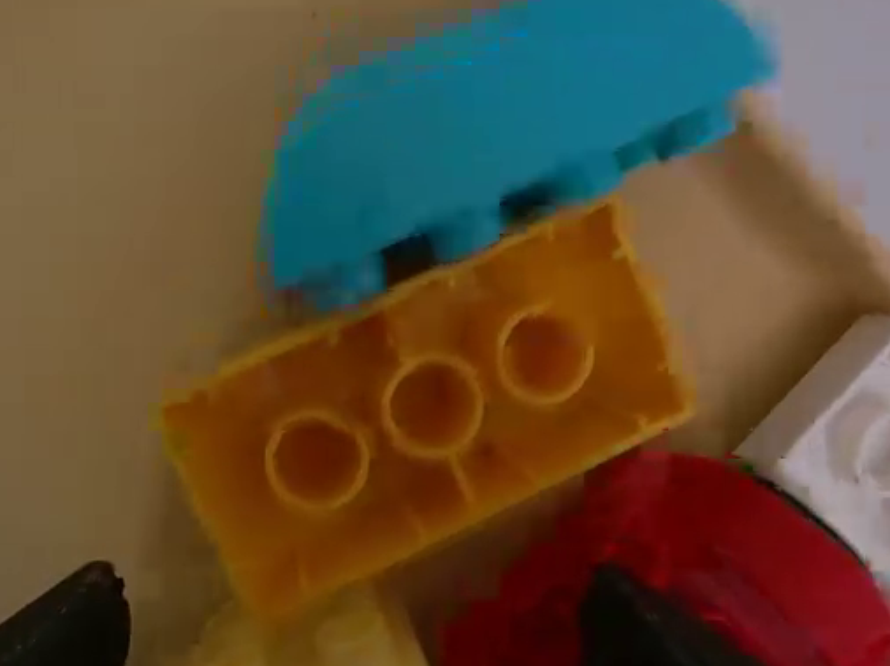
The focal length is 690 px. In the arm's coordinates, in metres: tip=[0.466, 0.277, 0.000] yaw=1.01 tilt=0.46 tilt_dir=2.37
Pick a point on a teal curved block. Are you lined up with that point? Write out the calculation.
Teal curved block: pixel (525, 108)
Spot straight below the gripper: (349, 601)
Error right in the image ≈ 0.019 m
Error up in the image ≈ 0.063 m
Image right, in the arm's axes = (cos(yaw), sin(yaw)) = (cos(1.01), sin(1.01)) = (0.532, 0.847)
Image up, in the arm's axes = (-sin(yaw), cos(yaw)) = (-0.847, 0.532)
Move = error right × image right + error up × image up = 0.019 × (0.532, 0.847) + 0.063 × (-0.847, 0.532) = (-0.043, 0.050) m
Target = tip + move = (0.466, 0.277) + (-0.043, 0.050) = (0.423, 0.327) m
Distance to move = √((-0.043)² + 0.050²) = 0.066 m
Lined up (within 0.02 m)? 0.066 ≥ 0.02, so no
